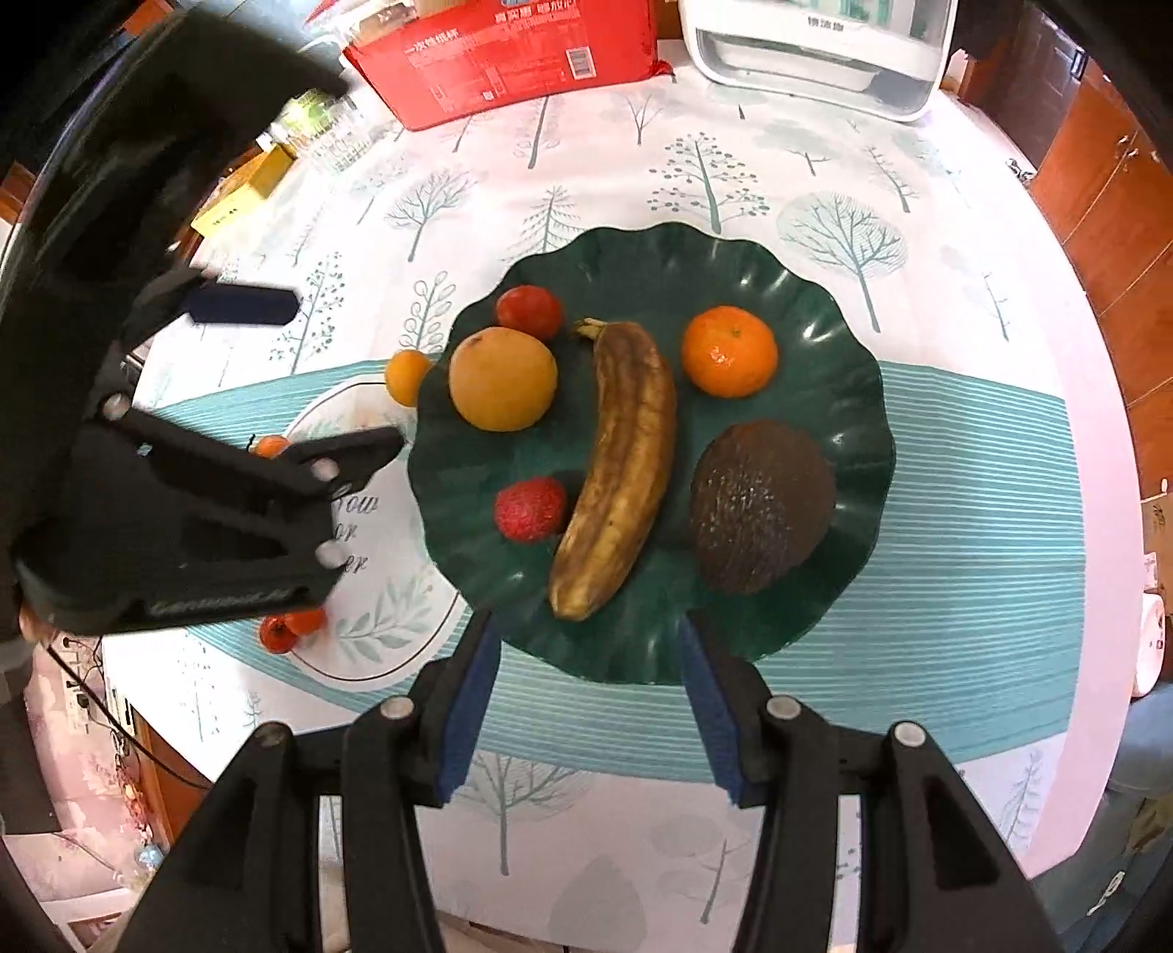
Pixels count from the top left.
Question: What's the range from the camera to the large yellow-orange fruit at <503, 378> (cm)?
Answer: 19.4 centimetres

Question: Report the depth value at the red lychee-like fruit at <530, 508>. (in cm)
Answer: 19.8 centimetres

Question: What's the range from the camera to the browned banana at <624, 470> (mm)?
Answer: 181 millimetres

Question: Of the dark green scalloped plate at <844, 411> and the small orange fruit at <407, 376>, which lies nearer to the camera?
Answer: The dark green scalloped plate

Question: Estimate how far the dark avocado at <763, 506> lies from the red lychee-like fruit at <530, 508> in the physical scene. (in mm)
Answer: 99 millimetres

